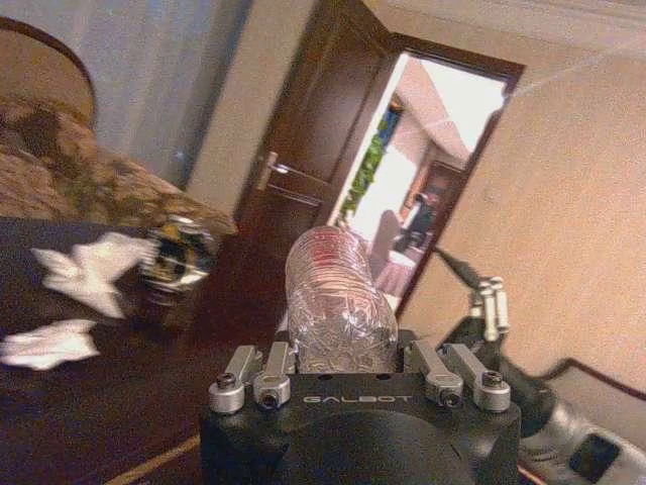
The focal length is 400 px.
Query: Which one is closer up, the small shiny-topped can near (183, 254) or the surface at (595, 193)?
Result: The small shiny-topped can near (183, 254) is closest.
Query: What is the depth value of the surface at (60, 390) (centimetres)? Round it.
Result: I'd say 33 centimetres.
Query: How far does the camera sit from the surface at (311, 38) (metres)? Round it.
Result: 2.25 metres.
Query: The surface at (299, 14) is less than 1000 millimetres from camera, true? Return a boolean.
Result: False
